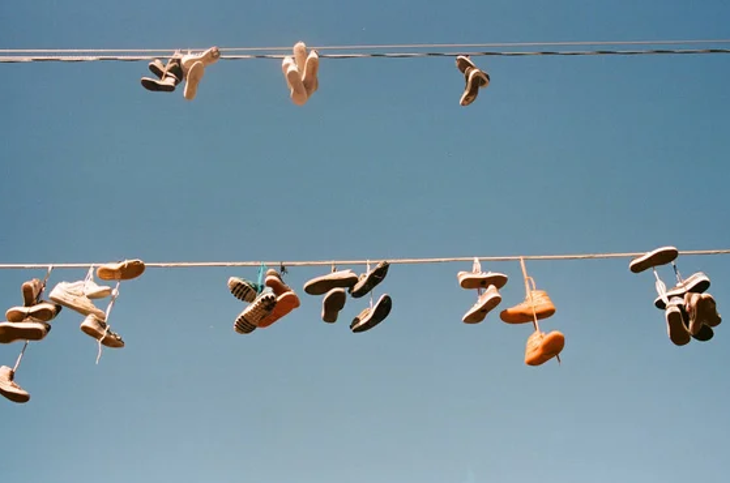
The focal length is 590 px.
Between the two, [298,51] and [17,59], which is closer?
[17,59]

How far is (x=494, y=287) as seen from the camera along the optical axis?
460 cm

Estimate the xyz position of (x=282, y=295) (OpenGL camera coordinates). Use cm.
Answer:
(-62, -41, -445)

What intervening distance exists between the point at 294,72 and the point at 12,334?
2.98 m

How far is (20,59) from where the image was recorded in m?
4.00

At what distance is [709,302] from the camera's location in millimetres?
4390

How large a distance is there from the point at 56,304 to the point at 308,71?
9.08 ft

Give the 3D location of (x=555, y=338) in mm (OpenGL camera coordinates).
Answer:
(1346, -687, -4159)

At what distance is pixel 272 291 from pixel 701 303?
323 centimetres

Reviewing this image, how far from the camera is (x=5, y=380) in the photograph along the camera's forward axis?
177 inches

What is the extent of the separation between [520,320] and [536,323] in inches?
6.4

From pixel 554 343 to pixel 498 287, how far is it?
696 millimetres

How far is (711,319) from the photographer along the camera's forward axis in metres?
4.49

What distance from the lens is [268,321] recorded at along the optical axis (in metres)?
4.71

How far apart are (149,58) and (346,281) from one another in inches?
86.1

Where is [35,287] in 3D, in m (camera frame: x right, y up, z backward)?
(-2.62, -0.37, -4.65)

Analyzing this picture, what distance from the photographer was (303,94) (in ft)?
16.4

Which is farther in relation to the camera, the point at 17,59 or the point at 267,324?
the point at 267,324

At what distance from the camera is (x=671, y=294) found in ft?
15.2

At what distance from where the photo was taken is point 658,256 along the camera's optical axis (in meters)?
4.31
